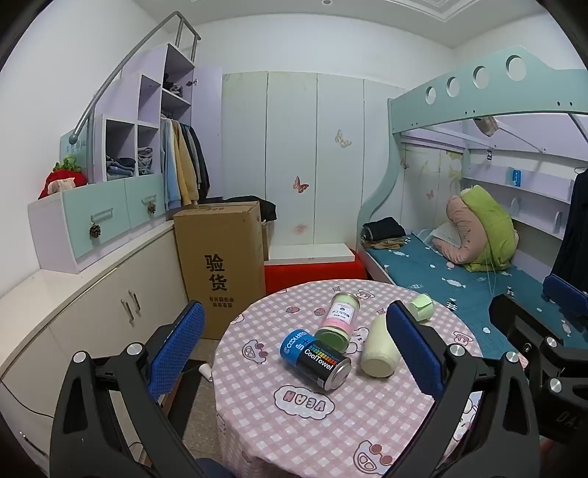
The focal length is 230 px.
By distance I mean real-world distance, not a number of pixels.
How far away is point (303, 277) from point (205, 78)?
1.744 meters

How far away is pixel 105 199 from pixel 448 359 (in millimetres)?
1035

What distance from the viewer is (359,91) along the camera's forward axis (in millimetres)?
1549

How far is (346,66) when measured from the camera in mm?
1476

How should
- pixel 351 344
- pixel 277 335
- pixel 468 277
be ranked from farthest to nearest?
pixel 468 277 → pixel 277 335 → pixel 351 344

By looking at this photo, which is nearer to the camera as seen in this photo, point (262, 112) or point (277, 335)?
point (277, 335)

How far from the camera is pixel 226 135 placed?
5.321ft

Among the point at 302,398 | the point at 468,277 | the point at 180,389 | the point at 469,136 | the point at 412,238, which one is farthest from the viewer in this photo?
the point at 412,238

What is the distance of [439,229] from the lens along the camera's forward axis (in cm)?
156.4

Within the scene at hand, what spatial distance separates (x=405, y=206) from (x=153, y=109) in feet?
6.882

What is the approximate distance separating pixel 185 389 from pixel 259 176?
5.182ft

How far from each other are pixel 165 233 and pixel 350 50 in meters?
2.015

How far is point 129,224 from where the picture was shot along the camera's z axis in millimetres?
852

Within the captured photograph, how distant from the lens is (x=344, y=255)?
1676mm

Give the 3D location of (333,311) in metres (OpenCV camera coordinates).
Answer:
(0.077, 0.142, 0.428)

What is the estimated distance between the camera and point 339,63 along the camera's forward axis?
57.66 inches

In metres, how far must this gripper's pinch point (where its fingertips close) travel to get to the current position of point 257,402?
0.280

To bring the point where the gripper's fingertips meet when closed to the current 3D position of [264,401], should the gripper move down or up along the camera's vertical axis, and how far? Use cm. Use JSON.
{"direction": "down", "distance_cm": 22.2}

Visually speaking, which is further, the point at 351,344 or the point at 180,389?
the point at 180,389

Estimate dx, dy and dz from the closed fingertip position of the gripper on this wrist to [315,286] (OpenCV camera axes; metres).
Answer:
(0.064, 0.102, 0.520)

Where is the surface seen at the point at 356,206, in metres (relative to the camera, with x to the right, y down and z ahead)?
(0.532, -0.277, 1.864)

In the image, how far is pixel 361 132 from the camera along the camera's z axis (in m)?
1.665

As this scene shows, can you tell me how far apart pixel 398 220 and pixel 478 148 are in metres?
1.155

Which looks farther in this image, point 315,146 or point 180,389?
point 315,146

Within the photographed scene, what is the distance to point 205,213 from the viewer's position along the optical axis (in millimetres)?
1087

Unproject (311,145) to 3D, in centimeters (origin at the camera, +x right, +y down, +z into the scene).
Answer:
(13.6, -74.3, 168.9)

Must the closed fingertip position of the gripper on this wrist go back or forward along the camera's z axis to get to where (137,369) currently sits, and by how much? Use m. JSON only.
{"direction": "back", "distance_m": 0.077}
